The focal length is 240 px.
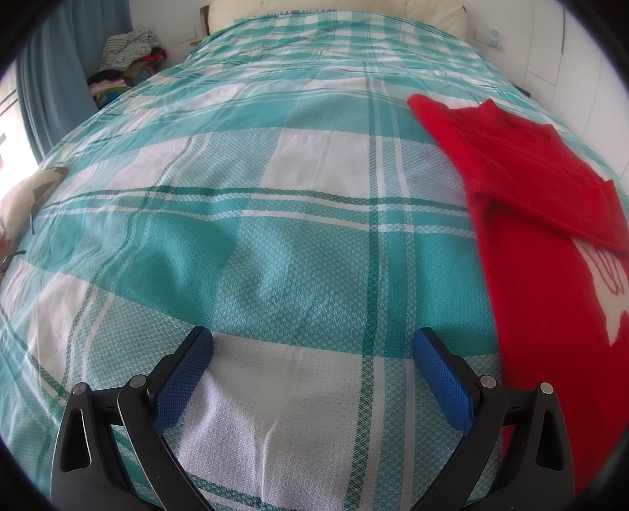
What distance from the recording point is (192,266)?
120 millimetres

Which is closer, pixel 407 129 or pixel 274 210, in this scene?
pixel 274 210

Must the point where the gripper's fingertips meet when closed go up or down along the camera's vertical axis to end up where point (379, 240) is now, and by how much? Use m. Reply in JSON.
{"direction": "up", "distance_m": 0.046}

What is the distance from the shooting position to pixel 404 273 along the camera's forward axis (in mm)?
117

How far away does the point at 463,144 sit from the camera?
0.145m

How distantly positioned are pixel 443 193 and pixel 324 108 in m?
0.142

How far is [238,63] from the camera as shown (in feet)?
1.657

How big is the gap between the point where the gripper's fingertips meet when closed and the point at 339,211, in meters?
0.068

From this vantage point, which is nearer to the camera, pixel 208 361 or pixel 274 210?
pixel 208 361

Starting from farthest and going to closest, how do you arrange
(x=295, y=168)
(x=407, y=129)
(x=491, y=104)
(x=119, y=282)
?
(x=491, y=104) > (x=407, y=129) > (x=295, y=168) > (x=119, y=282)

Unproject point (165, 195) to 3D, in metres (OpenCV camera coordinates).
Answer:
(-0.113, -0.051, 0.158)

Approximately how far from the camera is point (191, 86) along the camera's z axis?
35.6cm

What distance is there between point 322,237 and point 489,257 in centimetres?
9.7

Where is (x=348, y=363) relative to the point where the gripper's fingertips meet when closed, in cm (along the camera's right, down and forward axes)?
(1.5, 0.7, -3.8)

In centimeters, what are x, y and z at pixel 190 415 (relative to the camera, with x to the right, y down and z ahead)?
(-5.0, 6.4, 7.7)

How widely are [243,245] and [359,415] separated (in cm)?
10.1

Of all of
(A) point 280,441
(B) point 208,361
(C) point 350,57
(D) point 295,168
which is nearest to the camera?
(A) point 280,441

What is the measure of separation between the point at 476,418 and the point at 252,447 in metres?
0.075

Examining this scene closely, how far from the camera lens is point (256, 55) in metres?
0.554

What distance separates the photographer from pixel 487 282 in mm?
105

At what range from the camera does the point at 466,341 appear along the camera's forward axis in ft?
0.308

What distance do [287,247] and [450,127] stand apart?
0.553ft

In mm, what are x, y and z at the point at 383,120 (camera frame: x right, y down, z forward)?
(68, -133, 194)

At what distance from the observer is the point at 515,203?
12.4 cm

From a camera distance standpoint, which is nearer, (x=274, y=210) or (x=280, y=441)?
(x=280, y=441)

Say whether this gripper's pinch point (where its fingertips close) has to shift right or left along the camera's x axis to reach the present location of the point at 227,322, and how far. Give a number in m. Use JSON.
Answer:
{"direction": "left", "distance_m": 0.037}

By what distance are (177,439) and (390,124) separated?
10.57 inches
